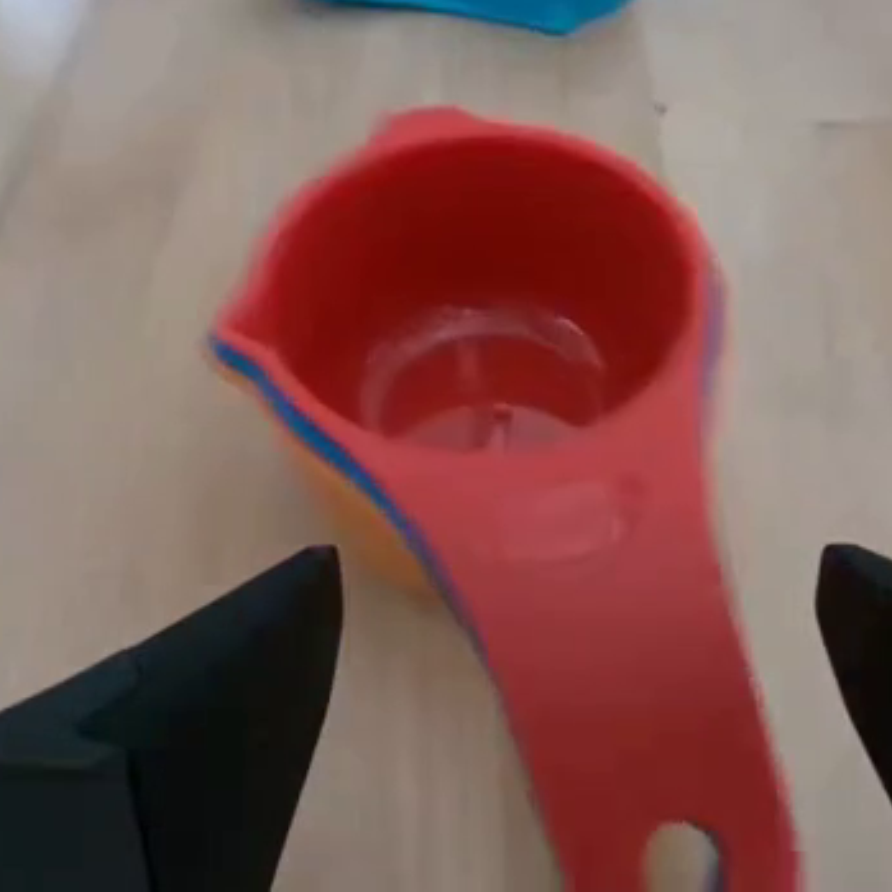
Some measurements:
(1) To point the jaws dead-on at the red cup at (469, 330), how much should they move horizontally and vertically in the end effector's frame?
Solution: Left by 17 mm, up by 14 mm
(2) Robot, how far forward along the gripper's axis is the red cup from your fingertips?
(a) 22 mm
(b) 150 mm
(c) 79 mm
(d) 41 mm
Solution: c
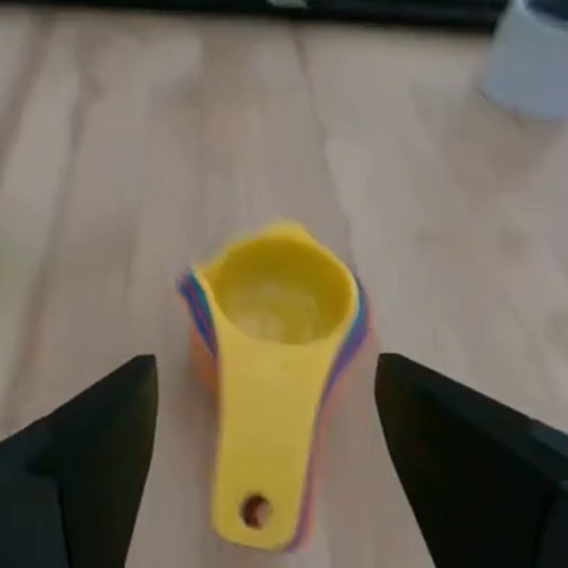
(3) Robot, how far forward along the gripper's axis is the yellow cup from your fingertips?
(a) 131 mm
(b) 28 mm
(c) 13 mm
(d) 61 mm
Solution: a
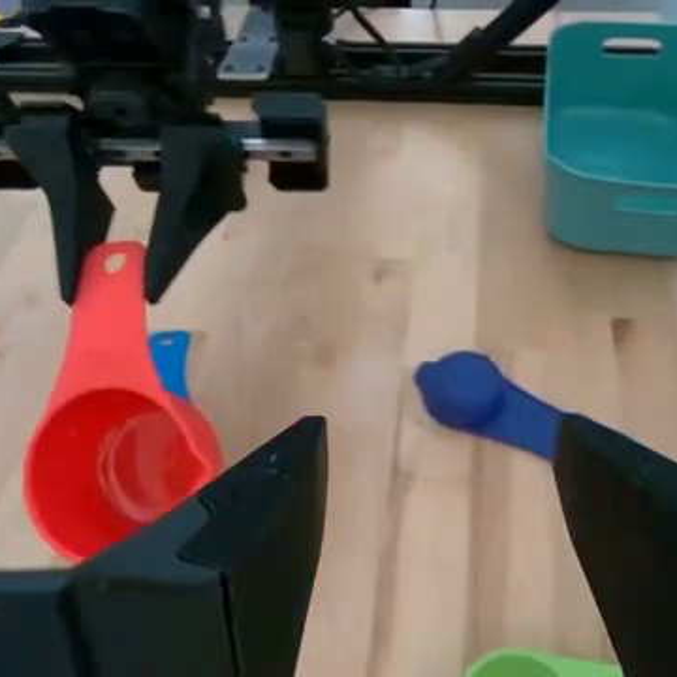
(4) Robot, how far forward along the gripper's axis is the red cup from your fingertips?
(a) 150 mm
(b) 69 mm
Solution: a
